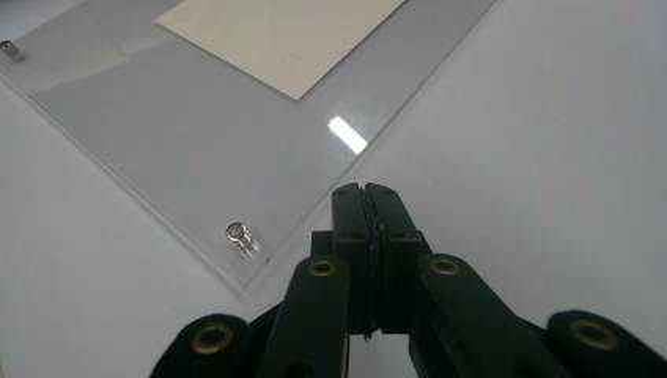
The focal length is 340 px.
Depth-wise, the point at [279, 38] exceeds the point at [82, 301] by 3 inches.
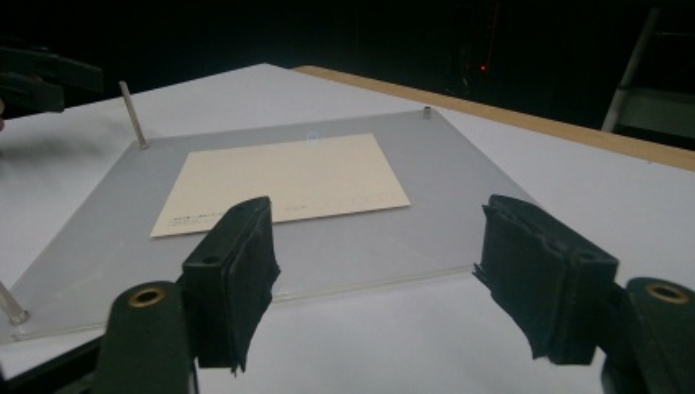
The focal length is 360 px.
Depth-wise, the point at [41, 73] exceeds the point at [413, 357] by 7 inches.
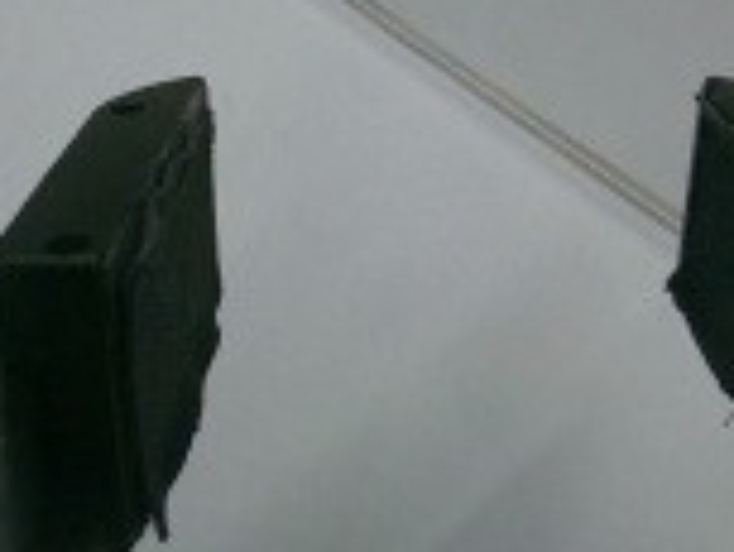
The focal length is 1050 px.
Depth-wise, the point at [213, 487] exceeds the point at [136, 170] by 2 inches.
